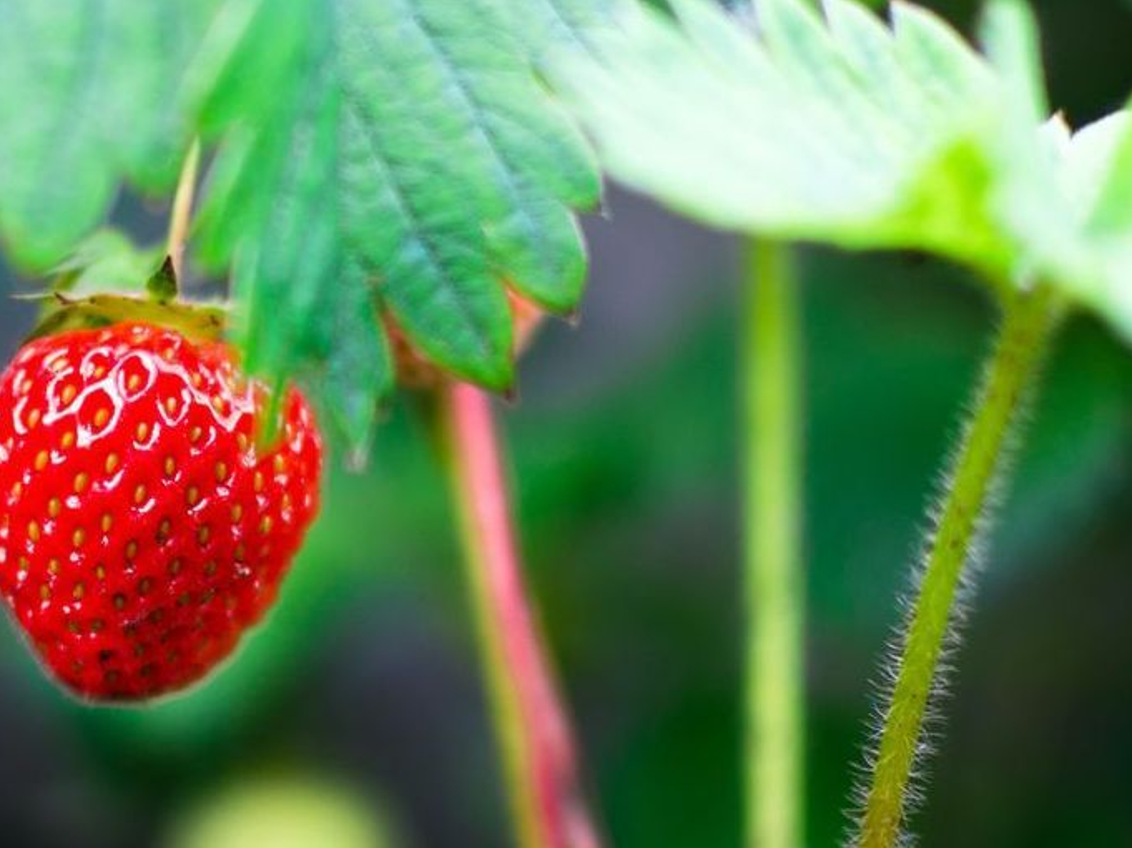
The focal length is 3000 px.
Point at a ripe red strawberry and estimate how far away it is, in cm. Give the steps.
Pixel: (138, 504)
Opposite edges: (120, 326), (157, 694)
Size in the image = sqrt((157 - 120)^2 + (694 - 326)^2) = 370 px
Real size: about 2.0 cm
Distance = focal length * real size / size in the image = 3000 * 2.0 / 370 = 16.2 cm
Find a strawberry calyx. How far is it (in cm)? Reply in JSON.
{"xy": [132, 310], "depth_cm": 16.6}
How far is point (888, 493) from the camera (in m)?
0.26
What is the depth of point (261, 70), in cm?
14.0
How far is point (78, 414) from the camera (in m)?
0.16
